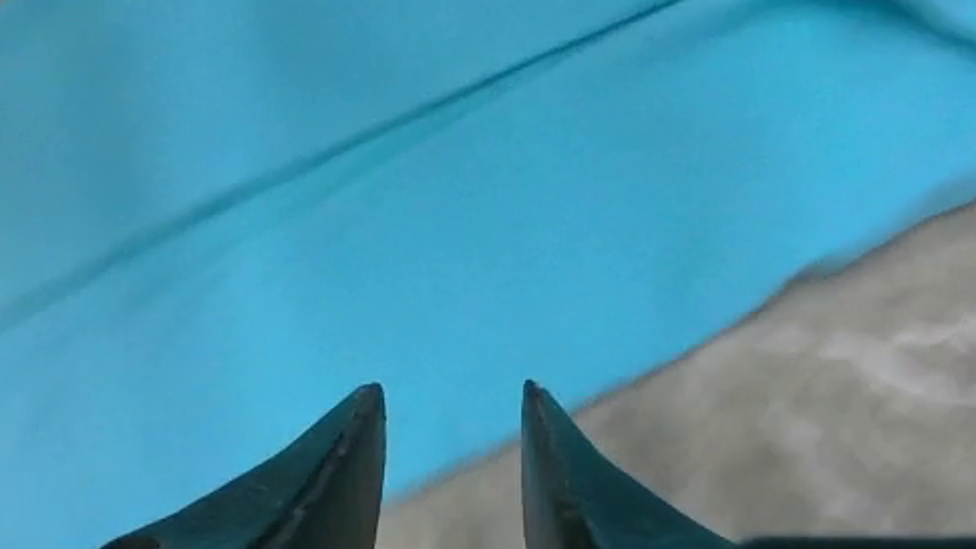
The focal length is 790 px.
Input: Given the gripper's current pointing direction, how far ahead of the fingertips is the turquoise cloth @ (443, 115) in millimetres?
Output: 135 mm
